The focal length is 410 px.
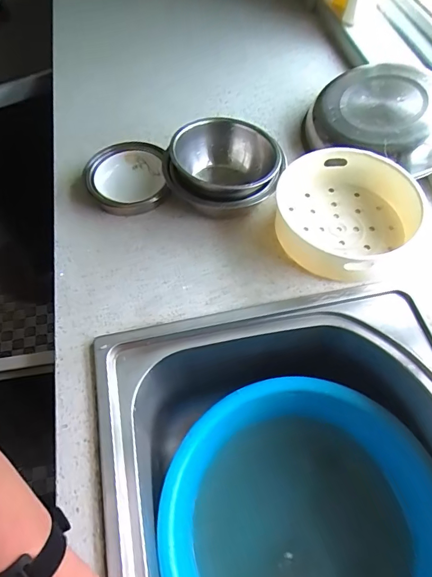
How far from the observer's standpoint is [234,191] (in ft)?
1.804

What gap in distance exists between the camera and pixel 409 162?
0.629 metres

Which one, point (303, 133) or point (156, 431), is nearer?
point (156, 431)

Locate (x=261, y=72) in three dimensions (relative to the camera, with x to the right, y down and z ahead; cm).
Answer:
(9.1, -42.8, 80.8)

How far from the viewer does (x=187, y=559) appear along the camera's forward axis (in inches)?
18.63

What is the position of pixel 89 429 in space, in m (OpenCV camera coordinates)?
(-0.139, 0.155, 0.449)

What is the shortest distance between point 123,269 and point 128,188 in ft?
0.513

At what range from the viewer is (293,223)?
591 millimetres

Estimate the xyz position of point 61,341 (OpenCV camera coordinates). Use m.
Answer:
(-0.192, 0.065, 0.504)

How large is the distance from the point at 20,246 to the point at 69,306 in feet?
3.208

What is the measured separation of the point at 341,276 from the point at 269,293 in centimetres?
9.7

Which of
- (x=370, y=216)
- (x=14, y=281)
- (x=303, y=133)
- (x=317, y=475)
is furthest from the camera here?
(x=14, y=281)

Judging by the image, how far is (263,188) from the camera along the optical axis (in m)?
0.555

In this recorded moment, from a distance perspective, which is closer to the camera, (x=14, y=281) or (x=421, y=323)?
(x=421, y=323)

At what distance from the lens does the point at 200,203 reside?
1.889 feet

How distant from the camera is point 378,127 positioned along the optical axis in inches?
24.25

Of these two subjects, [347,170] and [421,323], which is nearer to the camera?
[421,323]

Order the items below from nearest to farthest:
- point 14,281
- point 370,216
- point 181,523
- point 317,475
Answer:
point 181,523 < point 317,475 < point 370,216 < point 14,281

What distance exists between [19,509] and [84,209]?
430 millimetres

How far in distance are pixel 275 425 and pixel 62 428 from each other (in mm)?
285

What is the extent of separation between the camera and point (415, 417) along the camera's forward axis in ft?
1.636

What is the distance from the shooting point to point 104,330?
0.510 metres

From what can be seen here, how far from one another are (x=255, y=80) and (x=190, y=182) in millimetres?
380
